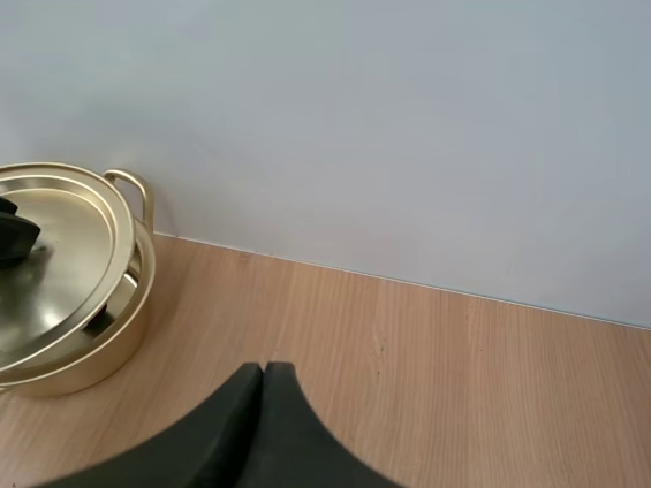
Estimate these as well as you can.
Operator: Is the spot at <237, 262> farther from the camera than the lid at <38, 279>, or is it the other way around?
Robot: spot at <237, 262>
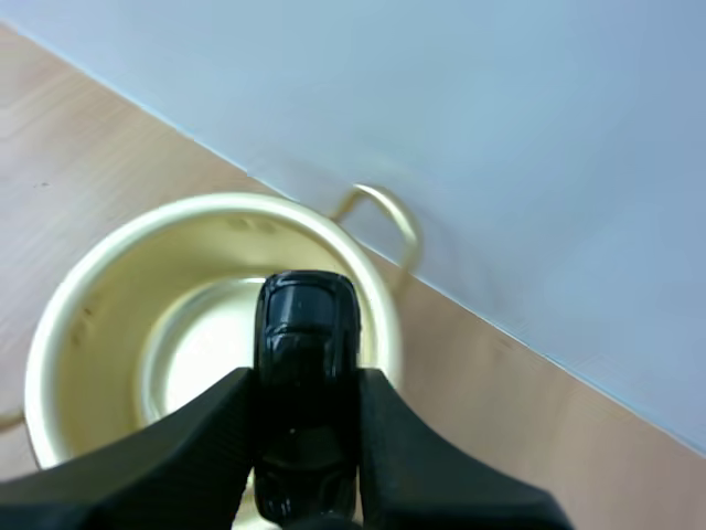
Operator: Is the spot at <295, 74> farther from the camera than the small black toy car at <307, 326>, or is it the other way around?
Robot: spot at <295, 74>
